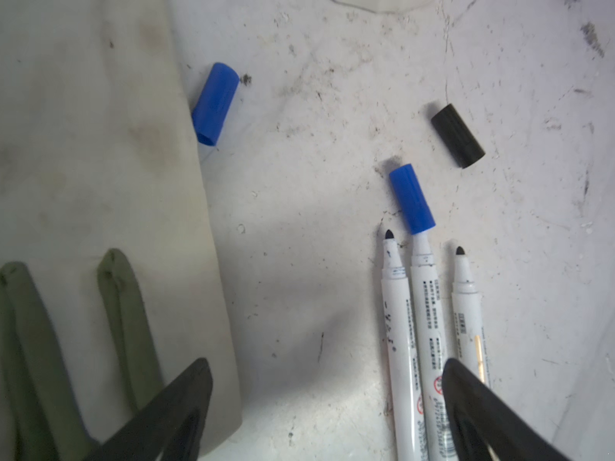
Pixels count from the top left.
If objects in the photo were listed from top to bottom, which of the black cap located at [463, 146] or the white pen located at [396, 290] would come later? Answer in JSON.
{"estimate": "the white pen"}
In a per-half count of items, which half's total, right or left, does the black cap located at [463, 146] not add to? Answer in JSON.
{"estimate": "left"}
Scanning the photo from top to bottom, do you reach the blue cap located at [417, 213] before the white pen located at [396, 290]? Answer in JSON.
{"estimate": "yes"}
